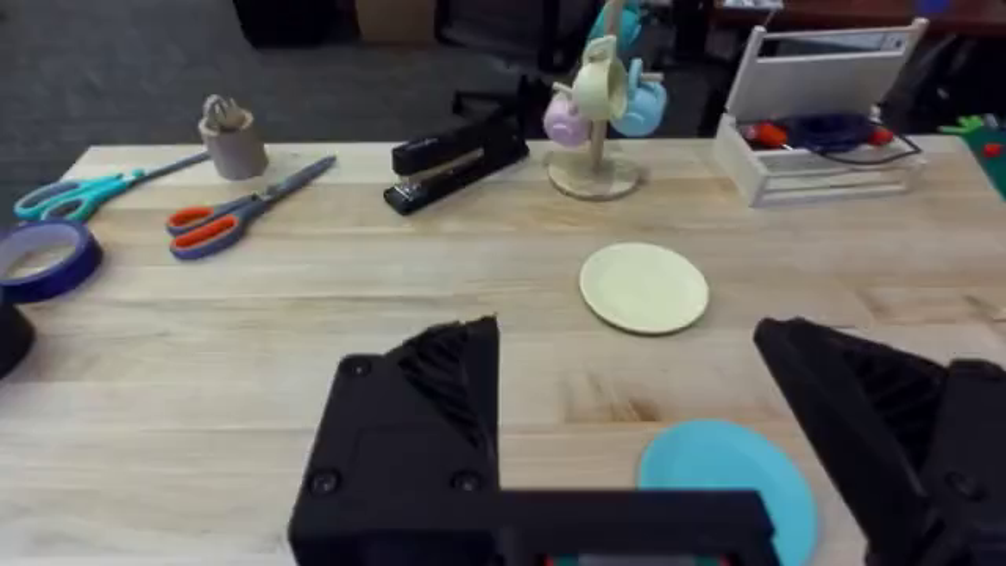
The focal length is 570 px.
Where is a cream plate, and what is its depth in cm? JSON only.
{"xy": [645, 288], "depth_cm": 52.6}
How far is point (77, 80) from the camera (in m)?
2.790
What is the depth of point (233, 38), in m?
3.143
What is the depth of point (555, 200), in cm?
62.5
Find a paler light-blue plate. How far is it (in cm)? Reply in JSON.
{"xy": [708, 455], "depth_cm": 40.7}
